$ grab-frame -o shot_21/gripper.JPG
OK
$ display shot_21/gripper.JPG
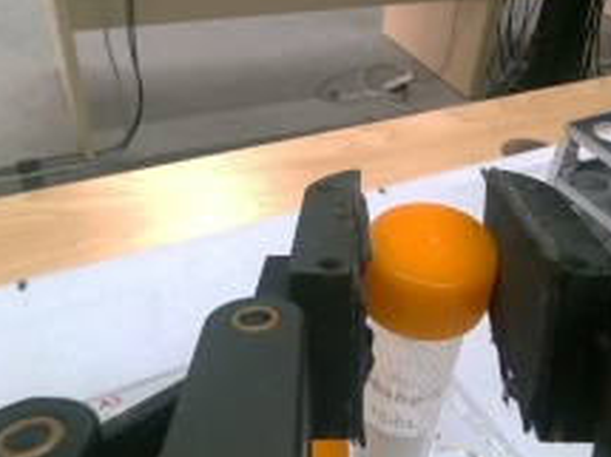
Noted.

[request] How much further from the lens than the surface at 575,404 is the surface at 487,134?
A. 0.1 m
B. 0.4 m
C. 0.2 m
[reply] B. 0.4 m
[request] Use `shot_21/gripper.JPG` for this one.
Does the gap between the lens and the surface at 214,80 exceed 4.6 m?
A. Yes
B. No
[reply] B. No
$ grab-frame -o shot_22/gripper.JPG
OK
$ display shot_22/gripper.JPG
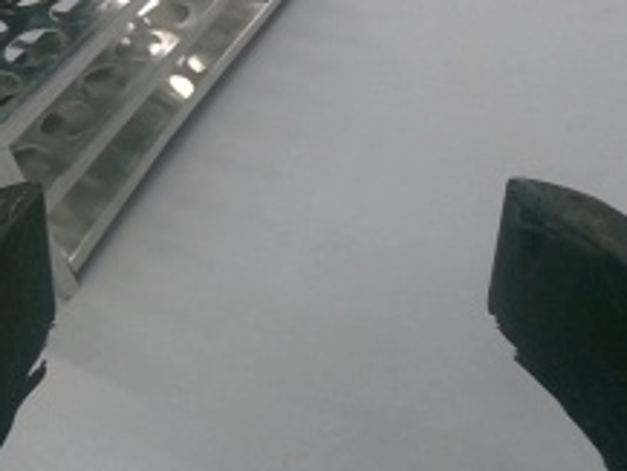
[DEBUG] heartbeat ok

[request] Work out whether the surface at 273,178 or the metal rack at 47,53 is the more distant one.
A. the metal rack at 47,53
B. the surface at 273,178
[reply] B. the surface at 273,178
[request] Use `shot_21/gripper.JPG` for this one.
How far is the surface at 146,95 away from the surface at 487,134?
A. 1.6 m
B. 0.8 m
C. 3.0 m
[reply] A. 1.6 m
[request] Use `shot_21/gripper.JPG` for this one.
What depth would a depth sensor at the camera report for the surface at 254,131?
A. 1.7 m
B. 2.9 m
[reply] A. 1.7 m
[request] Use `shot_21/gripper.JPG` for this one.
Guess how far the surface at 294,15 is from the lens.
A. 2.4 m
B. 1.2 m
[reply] A. 2.4 m
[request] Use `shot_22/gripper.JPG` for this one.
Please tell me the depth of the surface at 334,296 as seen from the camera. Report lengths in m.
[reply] 0.2 m
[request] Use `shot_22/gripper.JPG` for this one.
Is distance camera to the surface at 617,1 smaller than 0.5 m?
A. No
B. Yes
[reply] B. Yes
